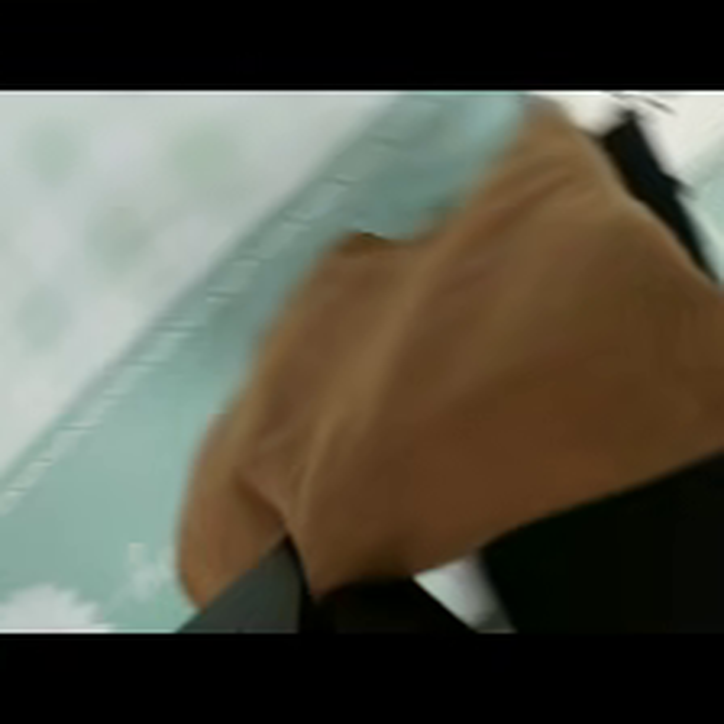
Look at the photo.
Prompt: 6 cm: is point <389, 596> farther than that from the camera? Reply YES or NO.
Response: YES.

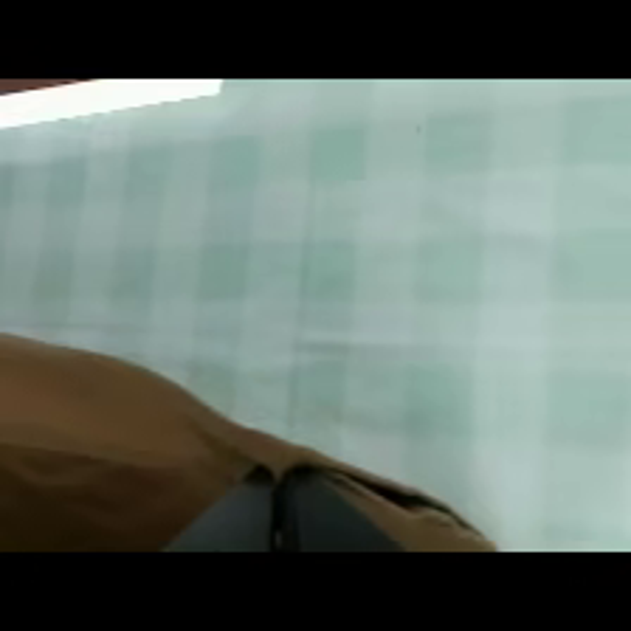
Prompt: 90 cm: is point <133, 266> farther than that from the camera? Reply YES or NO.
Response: NO.

